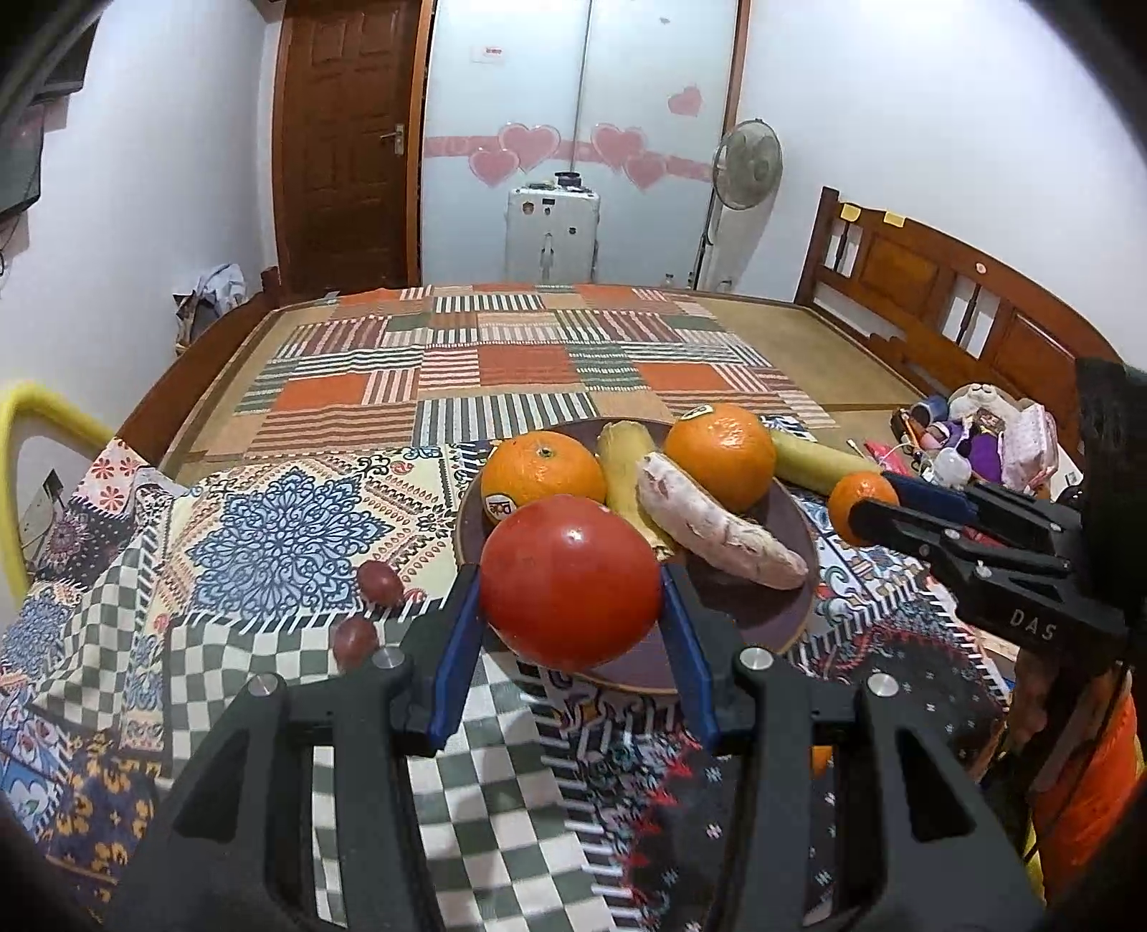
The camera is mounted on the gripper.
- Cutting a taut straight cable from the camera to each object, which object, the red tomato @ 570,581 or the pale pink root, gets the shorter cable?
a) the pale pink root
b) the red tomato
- b
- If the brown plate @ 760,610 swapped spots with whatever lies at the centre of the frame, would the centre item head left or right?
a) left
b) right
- b
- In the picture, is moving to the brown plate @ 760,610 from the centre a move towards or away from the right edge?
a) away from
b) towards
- b
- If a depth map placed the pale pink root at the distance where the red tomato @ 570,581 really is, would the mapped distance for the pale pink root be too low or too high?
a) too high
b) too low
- b
